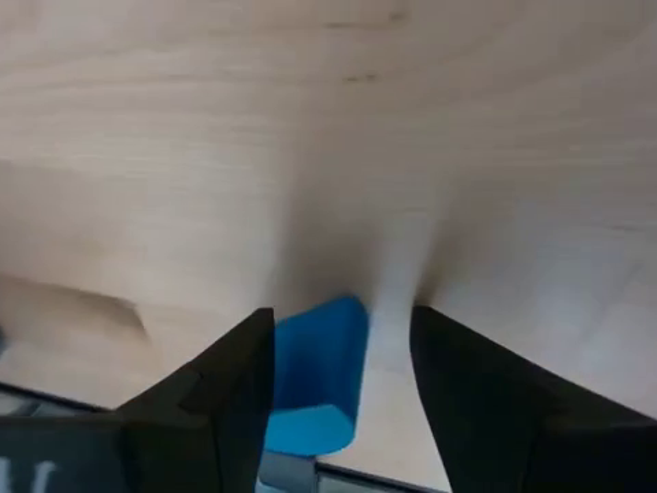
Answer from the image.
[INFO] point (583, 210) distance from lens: 3.2 in
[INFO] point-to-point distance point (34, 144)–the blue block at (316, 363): 3.2 in
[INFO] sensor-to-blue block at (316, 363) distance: 4.1 in
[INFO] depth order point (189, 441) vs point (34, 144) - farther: Point (34, 144)
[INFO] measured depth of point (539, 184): 3.1 in
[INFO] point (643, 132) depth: 2.7 in
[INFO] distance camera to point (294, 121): 3.1 in
